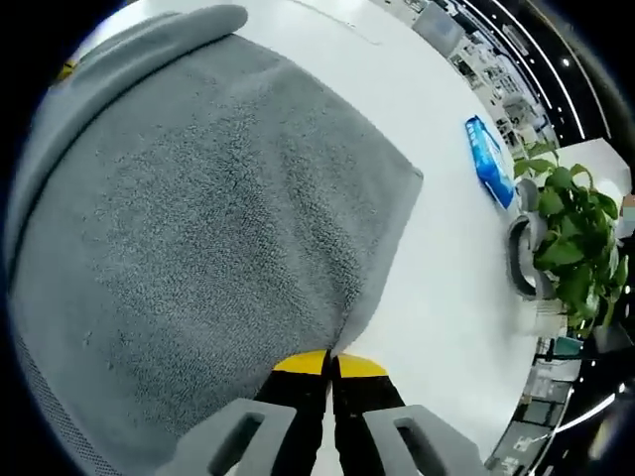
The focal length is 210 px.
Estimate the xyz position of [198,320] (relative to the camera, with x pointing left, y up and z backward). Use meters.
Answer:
(0.063, -0.033, -0.086)

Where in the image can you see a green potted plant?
(566, 223)

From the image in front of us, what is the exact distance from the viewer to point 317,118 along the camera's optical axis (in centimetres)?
13.0

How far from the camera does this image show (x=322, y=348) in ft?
0.384

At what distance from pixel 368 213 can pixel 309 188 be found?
45mm

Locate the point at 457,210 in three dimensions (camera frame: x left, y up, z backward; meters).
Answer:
(-0.150, 0.049, -0.201)

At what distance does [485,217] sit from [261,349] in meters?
0.330

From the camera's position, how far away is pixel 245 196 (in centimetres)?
10.4

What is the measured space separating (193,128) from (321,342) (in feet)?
0.496

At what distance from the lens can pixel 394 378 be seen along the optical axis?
136 mm

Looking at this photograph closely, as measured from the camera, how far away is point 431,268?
0.540ft

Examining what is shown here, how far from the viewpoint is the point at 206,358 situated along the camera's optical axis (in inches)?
3.31

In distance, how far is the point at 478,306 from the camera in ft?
0.685

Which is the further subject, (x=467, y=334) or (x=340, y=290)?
(x=467, y=334)

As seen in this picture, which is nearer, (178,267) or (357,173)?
(178,267)

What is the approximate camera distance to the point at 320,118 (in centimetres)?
13.1

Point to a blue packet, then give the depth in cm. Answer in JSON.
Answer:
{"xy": [488, 159], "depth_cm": 24.2}

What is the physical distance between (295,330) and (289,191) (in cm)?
7.9

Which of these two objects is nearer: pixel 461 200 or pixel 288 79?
pixel 288 79
